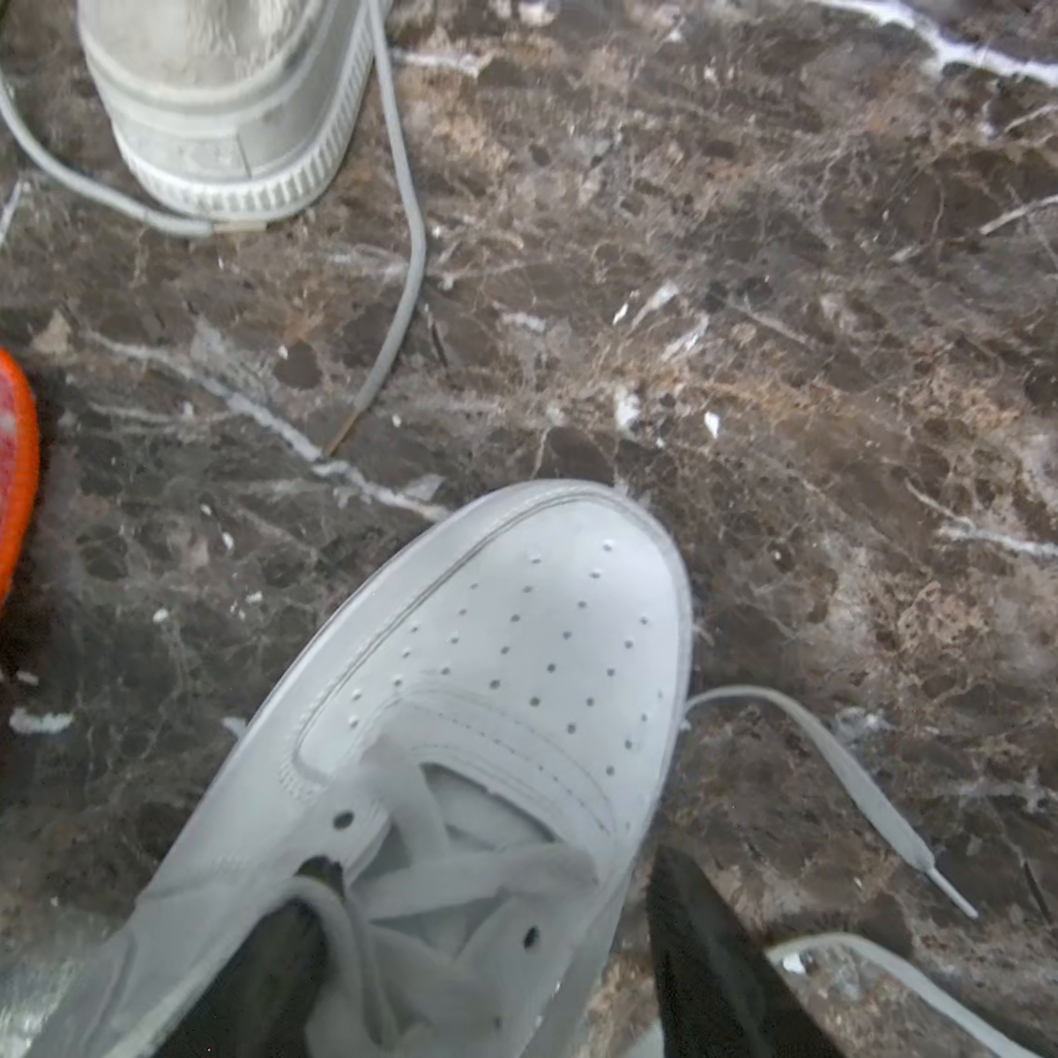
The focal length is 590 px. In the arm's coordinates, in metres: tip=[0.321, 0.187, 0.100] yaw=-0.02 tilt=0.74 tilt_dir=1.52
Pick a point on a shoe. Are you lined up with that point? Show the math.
Shoe: at (451, 755)
Where the gripper would land if lowered vertically: (479, 810)
Gap right in the image ≈ -0.007 m
Gap up in the image ≈ 0.017 m
Image right, in the arm's axes = (cos(yaw), sin(yaw)) = (cos(-0.02), sin(-0.02)) = (1.000, -0.020)
Image up, in the arm's axes = (-sin(yaw), cos(yaw)) = (0.020, 1.000)
Move = gap right * image right + gap up * image up = -0.007 * (1.000, -0.020) + 0.017 * (0.020, 1.000) = (-0.007, 0.017) m
Target = tip + move = (0.321, 0.187) + (-0.007, 0.017) = (0.314, 0.204) m
Length of the move = sqrt((-0.007)^2 + 0.017^2) = 0.018 m
Lined up (within 0.02 m)? 0.018 < 0.02, so yes
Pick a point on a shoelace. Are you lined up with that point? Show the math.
Shoelace: at (181, 226)
Where the gripper would land if lowered vertically: (479, 810)
Gap right in the image ≈ -0.109 m
Gap up in the image ≈ 0.179 m
Image right, in the arm's axes = (cos(yaw), sin(yaw)) = (cos(-0.02), sin(-0.02)) = (1.000, -0.020)
Image up, in the arm's axes = (-sin(yaw), cos(yaw)) = (0.020, 1.000)
Move = gap right * image right + gap up * image up = -0.109 * (1.000, -0.020) + 0.179 * (0.020, 1.000) = (-0.105, 0.181) m
Target = tip + move = (0.321, 0.187) + (-0.105, 0.181) = (0.216, 0.368) m
Length of the move = sqrt((-0.105)^2 + 0.181^2) = 0.209 m
Lined up (within 0.02 m)? 0.209 >= 0.02, so no
